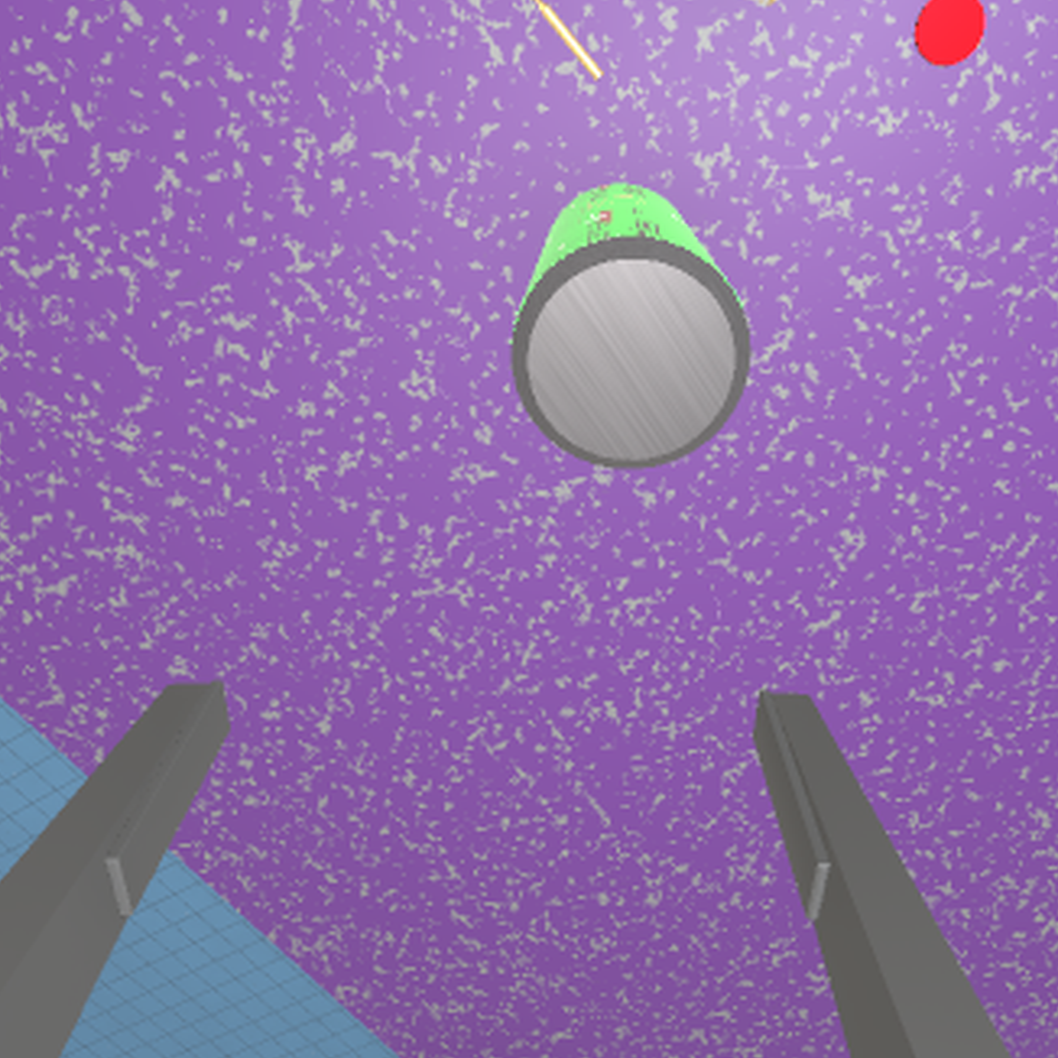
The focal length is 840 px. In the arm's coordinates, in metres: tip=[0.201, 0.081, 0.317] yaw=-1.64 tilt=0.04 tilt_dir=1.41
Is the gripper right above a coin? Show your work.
Coin: pixel (949, 27)
Going straight down, the gripper lands at: (561, 324)
Gap right in the picture: about 0.122 m
Gap up in the picture: about 0.103 m
Picture right, in the arm's axes = (cos(yaw), sin(yaw)) = (cos(-1.64), sin(-1.64)) = (-0.069, -0.998)
Picture up, in the arm's axes = (-sin(yaw), cos(yaw)) = (0.998, -0.069)
Move = gap right * picture right + gap up * picture up = 0.122 * (-0.069, -0.998) + 0.103 * (0.998, -0.069) = (0.094, -0.129) m
Target = tip + move = (0.201, 0.081) + (0.094, -0.129) = (0.295, -0.048) m
Length of the move = sqrt(0.094^2 + (-0.129)^2) = 0.160 m
Lined up (within 0.02 m)? 0.160 >= 0.02, so no
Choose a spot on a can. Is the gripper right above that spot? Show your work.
Can: pixel (627, 335)
Going straight down, the gripper lands at: (561, 324)
Gap right in the picture: about 0.019 m
Gap up in the picture: about 0.030 m
Picture right, in the arm's axes = (cos(yaw), sin(yaw)) = (cos(-1.64), sin(-1.64)) = (-0.069, -0.998)
Picture up, in the arm's axes = (-sin(yaw), cos(yaw)) = (0.998, -0.069)
Move = gap right * picture right + gap up * picture up = 0.019 * (-0.069, -0.998) + 0.030 * (0.998, -0.069) = (0.029, -0.021) m
Target = tip + move = (0.201, 0.081) + (0.029, -0.021) = (0.230, 0.060) m
Length of the move = sqrt(0.029^2 + (-0.021)^2) = 0.036 m
Lined up (within 0.02 m)? 0.036 >= 0.02, so no
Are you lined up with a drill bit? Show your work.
Drill bit: pixel (546, 11)
Going straight down, the gripper lands at: (561, 324)
Gap right in the picture: about -0.008 m
Gap up in the picture: about 0.102 m
Picture right, in the arm's axes = (cos(yaw), sin(yaw)) = (cos(-1.64), sin(-1.64)) = (-0.069, -0.998)
Picture up, in the arm's axes = (-sin(yaw), cos(yaw)) = (0.998, -0.069)
Move = gap right * picture right + gap up * picture up = -0.008 * (-0.069, -0.998) + 0.102 * (0.998, -0.069) = (0.102, 0.001) m
Target = tip + move = (0.201, 0.081) + (0.102, 0.001) = (0.303, 0.082) m
Length of the move = sqrt(0.102^2 + 0.001^2) = 0.102 m
Lined up (within 0.02 m)? 0.102 >= 0.02, so no
